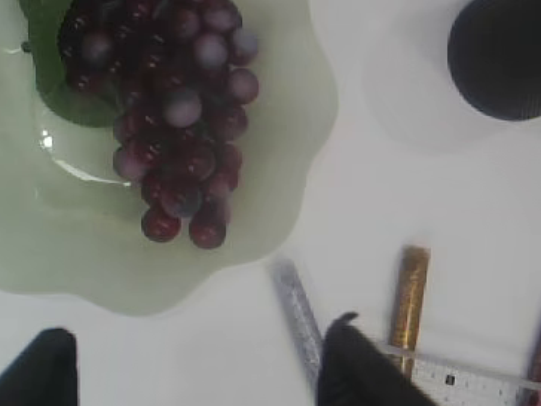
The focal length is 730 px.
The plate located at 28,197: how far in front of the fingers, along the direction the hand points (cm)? 25.9 cm
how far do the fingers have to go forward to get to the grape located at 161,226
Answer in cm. 20.8 cm
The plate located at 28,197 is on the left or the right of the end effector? Left
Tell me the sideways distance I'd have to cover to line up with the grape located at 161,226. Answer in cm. Left: 1.5 cm
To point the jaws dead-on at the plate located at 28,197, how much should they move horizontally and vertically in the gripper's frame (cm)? Left: 8.7 cm and down: 7.2 cm
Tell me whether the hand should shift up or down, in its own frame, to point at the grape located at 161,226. Down
